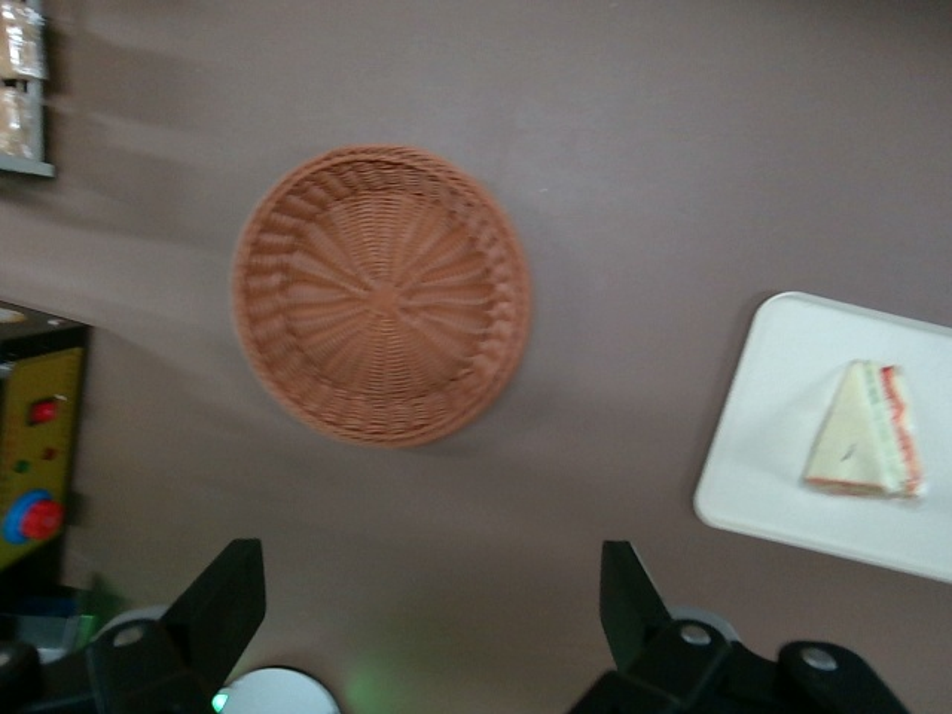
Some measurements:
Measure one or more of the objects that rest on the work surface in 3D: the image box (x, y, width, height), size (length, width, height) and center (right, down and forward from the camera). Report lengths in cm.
- brown wicker basket: [234, 146, 296, 300], [28.4, 28.2, 5.8], [-9.3, -5.6, 58.6] cm

